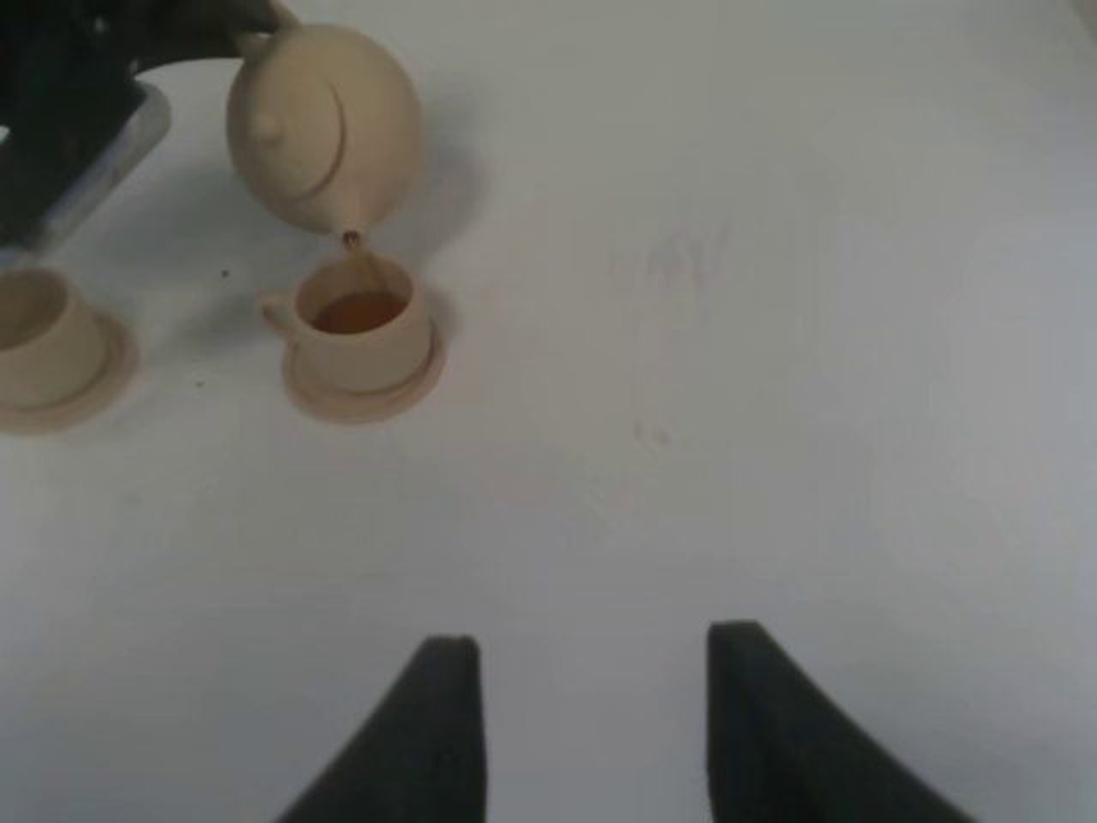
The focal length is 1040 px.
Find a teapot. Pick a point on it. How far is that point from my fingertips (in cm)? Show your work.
Where the fingertips would meet: pixel (573, 672), depth ≈ 12.0 cm
Teapot: pixel (326, 112), depth ≈ 41.4 cm
Ahead = object depth - fingertip depth = 41.4 - 12.0 = 29.4 cm
Right of the fingertips ≈ -9.1 cm
Down from the fingertips ≈ -14.8 cm
Distance = √(ahead² + right² + down²) = √(29.4² + (-9.1)² + (-14.8)²) = 34.1 cm
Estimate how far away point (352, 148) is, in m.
0.422
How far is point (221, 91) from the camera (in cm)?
62.5
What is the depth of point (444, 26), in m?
0.658
